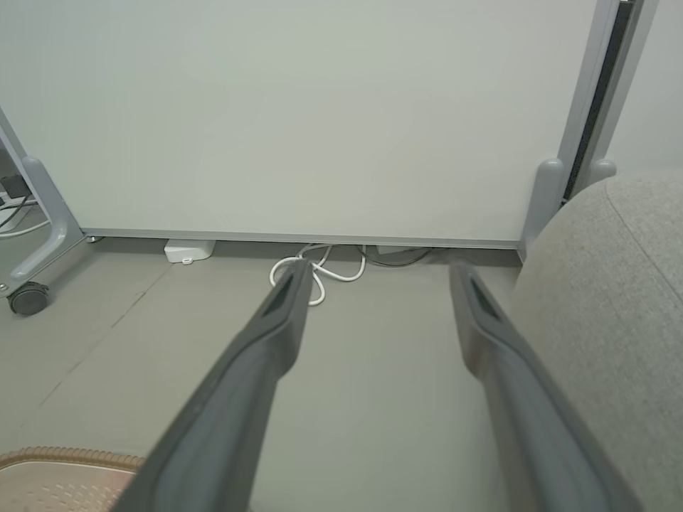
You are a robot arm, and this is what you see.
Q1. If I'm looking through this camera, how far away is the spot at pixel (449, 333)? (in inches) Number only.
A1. 22.6

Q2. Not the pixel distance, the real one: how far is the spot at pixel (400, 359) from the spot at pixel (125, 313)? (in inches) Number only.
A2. 20.4

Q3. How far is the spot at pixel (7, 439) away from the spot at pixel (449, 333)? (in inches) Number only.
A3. 26.2

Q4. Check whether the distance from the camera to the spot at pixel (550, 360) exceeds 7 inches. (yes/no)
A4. Yes.

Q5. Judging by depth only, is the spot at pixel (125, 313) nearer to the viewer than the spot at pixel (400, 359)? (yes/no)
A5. No.

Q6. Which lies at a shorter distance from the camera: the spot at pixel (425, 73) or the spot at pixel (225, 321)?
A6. spot at pixel (425, 73)

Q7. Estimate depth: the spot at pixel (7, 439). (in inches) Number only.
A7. 20.2

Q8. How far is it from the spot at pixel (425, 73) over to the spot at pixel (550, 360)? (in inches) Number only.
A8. 16.5

